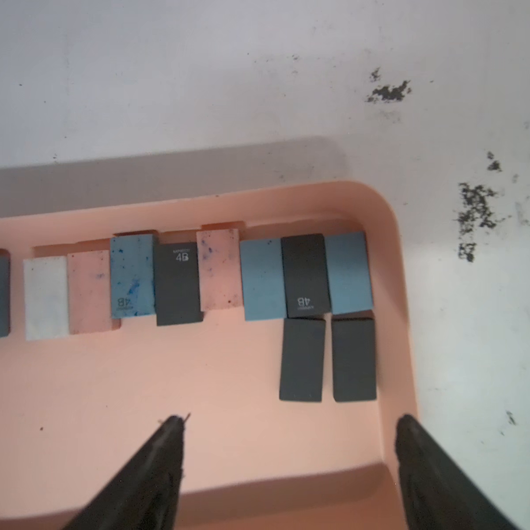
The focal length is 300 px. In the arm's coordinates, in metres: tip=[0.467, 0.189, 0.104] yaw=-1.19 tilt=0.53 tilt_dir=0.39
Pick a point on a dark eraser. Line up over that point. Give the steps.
Dark eraser: at (303, 343)
Spot straight below the gripper: (293, 365)
Gap right in the image ≈ 0.006 m
Gap up in the image ≈ 0.013 m
Image right, in the arm's axes = (cos(yaw), sin(yaw)) = (cos(-1.19), sin(-1.19)) = (0.372, -0.928)
Image up, in the arm's axes = (-sin(yaw), cos(yaw)) = (0.928, 0.372)
Move = gap right × image right + gap up × image up = 0.006 × (0.372, -0.928) + 0.013 × (0.928, 0.372) = (0.014, -0.001) m
Goal = tip + move = (0.467, 0.189) + (0.014, -0.001) = (0.481, 0.188) m
Distance to move = √(0.014² + (-0.001)²) = 0.014 m
Lined up to begin with (within 0.02 m)? 0.014 < 0.02, so yes
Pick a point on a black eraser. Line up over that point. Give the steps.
Black eraser: at (303, 249)
Spot straight below the gripper: (293, 365)
Gap right in the image ≈ 0.005 m
Gap up in the image ≈ 0.064 m
Image right, in the arm's axes = (cos(yaw), sin(yaw)) = (cos(-1.19), sin(-1.19)) = (0.372, -0.928)
Image up, in the arm's axes = (-sin(yaw), cos(yaw)) = (0.928, 0.372)
Move = gap right × image right + gap up × image up = 0.005 × (0.372, -0.928) + 0.064 × (0.928, 0.372) = (0.061, 0.019) m
Goal = tip + move = (0.467, 0.189) + (0.061, 0.019) = (0.528, 0.208) m
Distance to move = √(0.061² + 0.019²) = 0.064 m
Lined up to begin with (within 0.02 m)? 0.064 ≥ 0.02, so no
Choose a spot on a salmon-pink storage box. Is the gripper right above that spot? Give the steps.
Salmon-pink storage box: at (12, 422)
Spot straight below the gripper: (293, 365)
Gap right in the image ≈ -0.167 m
Gap up in the image ≈ -0.034 m
Image right, in the arm's axes = (cos(yaw), sin(yaw)) = (cos(-1.19), sin(-1.19)) = (0.372, -0.928)
Image up, in the arm's axes = (-sin(yaw), cos(yaw)) = (0.928, 0.372)
Move = gap right × image right + gap up × image up = -0.167 × (0.372, -0.928) + (-0.034) × (0.928, 0.372) = (-0.094, 0.142) m
Goal = tip + move = (0.467, 0.189) + (-0.094, 0.142) = (0.373, 0.331) m
Distance to move = √((-0.094)² + 0.142²) = 0.170 m
Lined up (within 0.02 m)? 0.170 ≥ 0.02, so no
